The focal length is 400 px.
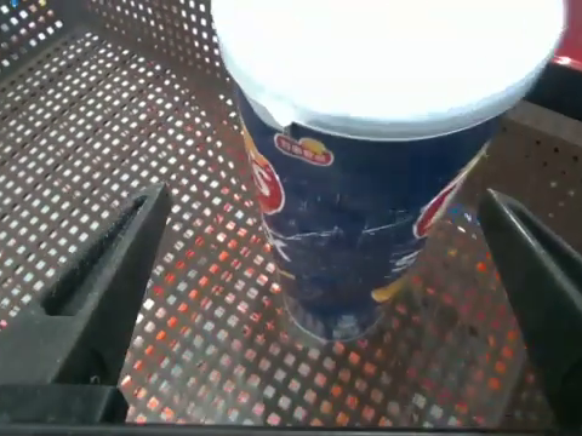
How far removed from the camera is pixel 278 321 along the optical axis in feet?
0.826

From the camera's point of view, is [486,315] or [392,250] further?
[486,315]

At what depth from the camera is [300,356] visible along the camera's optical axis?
0.242 m

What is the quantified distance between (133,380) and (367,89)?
0.236 metres

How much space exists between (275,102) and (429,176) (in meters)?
0.035

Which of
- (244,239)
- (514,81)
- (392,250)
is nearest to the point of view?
(514,81)

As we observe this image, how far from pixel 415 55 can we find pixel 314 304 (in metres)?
0.129

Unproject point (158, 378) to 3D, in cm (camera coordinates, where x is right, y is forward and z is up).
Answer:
(-8.1, 23.8, -9.8)

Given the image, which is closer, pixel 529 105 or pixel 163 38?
pixel 529 105

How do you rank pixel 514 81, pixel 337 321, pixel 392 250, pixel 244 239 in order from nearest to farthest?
pixel 514 81, pixel 392 250, pixel 337 321, pixel 244 239

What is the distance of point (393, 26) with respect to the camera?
0.070m

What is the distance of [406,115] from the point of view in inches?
2.54

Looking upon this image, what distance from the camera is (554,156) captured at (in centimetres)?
24.3

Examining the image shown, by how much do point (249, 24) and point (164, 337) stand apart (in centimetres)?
22.3

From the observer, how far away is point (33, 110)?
341 millimetres

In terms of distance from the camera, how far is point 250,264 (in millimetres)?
271

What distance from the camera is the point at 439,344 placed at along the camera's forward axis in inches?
9.53

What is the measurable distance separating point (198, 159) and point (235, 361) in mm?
158

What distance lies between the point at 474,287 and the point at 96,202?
0.276 metres

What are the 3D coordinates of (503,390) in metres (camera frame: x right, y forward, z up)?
(0.124, 0.227, -0.101)

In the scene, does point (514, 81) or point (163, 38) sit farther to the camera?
point (163, 38)

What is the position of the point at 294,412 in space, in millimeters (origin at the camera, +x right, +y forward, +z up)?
(2, 227, -113)

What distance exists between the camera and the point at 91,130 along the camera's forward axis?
0.329 meters
